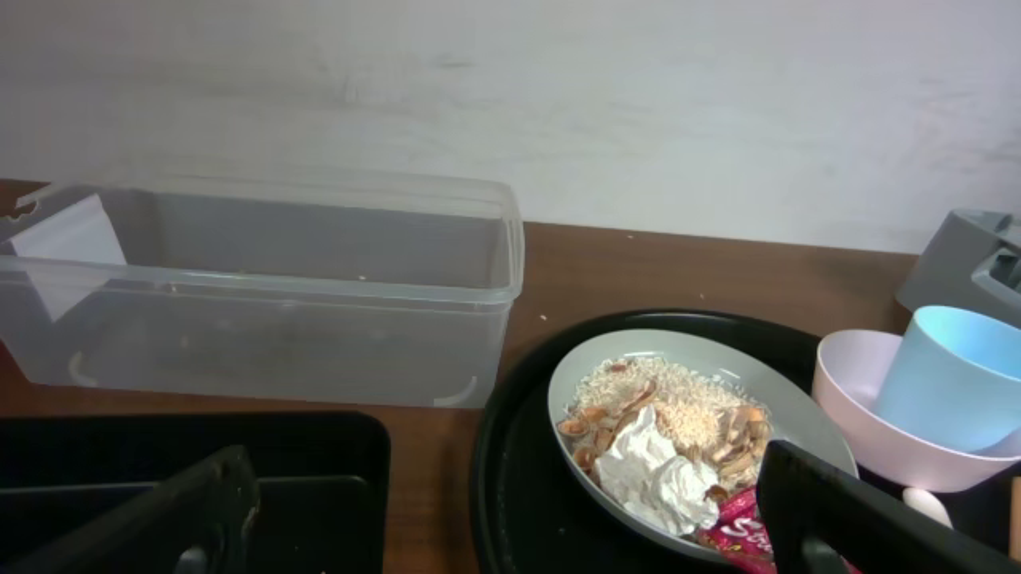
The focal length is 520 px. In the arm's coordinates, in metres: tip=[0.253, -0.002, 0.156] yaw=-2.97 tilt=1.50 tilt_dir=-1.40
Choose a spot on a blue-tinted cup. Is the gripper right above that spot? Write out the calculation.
Blue-tinted cup: at (948, 399)
Going straight down, the gripper lands: below the picture
Gap right in the picture ≈ 0.268 m
Gap up in the picture ≈ 0.165 m
Picture right, in the arm's axes = (cos(yaw), sin(yaw)) = (cos(-2.97), sin(-2.97)) = (-0.985, -0.171)
Picture up, in the arm's axes = (-sin(yaw), cos(yaw)) = (0.171, -0.985)
Move = gap right × picture right + gap up × picture up = 0.268 × (-0.985, -0.171) + 0.165 × (0.171, -0.985) = (-0.236, -0.208) m
Goal = tip + move = (0.253, -0.002) + (-0.236, -0.208) = (0.017, -0.210) m
Length of the move = √((-0.236)² + (-0.208)²) = 0.315 m
Lined up (within 0.02 m)? 0.315 ≥ 0.02, so no
